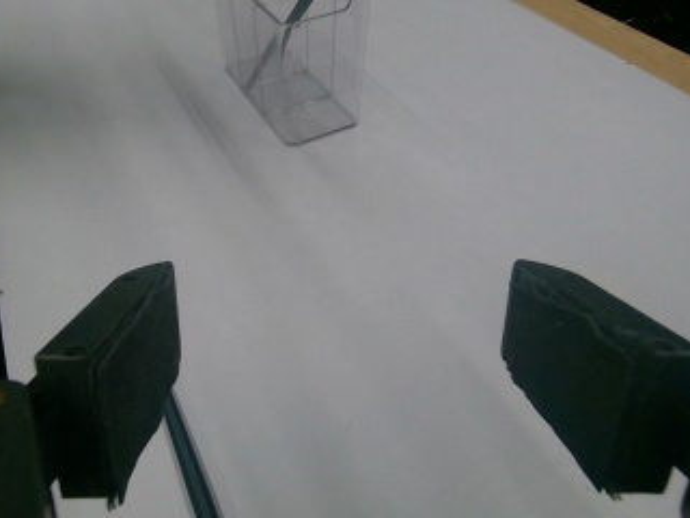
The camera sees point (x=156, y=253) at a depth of 10.4 in.
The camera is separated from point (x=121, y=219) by 11.0 in.
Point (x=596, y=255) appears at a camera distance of 11.1 in.
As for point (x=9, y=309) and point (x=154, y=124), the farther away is point (x=154, y=124).
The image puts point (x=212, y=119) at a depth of 13.6 in.
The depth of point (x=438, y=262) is 10.7 in.
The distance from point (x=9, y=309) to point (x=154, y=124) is 6.7 in.
